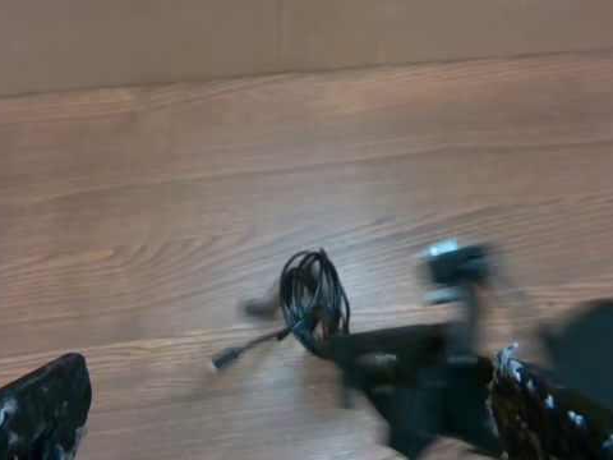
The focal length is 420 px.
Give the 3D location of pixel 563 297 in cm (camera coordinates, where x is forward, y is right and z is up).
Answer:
(56.8, 34.9, -9.1)

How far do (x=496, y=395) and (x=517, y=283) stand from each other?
53.6 cm

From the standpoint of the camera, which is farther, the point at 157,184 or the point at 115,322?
the point at 157,184

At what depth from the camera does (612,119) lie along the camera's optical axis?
2.202 ft

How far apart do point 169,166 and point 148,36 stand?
174 millimetres

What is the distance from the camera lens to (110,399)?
0.482 metres

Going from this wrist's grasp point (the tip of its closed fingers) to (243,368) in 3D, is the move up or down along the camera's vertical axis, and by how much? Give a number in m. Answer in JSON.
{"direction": "down", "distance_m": 0.136}

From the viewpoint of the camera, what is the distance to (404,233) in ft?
1.903

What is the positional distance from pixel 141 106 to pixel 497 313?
0.583m

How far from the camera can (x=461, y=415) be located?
24.0 centimetres

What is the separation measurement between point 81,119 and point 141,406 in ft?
1.350

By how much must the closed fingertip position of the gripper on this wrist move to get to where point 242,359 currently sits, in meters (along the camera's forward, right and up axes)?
(0.414, -0.076, -0.126)

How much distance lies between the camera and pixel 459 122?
64.7 centimetres

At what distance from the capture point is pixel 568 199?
617 mm

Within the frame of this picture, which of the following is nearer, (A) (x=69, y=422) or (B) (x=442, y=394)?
(A) (x=69, y=422)

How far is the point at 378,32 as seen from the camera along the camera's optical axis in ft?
1.978

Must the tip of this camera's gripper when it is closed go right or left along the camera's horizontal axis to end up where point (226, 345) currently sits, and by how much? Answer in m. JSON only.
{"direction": "left", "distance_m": 0.096}

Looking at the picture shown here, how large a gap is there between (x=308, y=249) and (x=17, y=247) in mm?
383

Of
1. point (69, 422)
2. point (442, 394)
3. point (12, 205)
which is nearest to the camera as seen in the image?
point (69, 422)

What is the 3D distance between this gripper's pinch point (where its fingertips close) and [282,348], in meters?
0.438

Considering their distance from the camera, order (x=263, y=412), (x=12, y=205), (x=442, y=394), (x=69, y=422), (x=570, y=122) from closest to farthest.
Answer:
(x=69, y=422)
(x=442, y=394)
(x=263, y=412)
(x=12, y=205)
(x=570, y=122)

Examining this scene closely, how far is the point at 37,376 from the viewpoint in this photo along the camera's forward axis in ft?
0.249

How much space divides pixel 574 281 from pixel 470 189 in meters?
0.186

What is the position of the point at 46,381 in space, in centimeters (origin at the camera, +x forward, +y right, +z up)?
(7.7, -5.0, -2.9)

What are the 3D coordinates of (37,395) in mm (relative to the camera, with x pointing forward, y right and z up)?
(75, -50, -31)

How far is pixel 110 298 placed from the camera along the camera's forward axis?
519mm

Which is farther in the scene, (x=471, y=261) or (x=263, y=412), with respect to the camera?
(x=263, y=412)
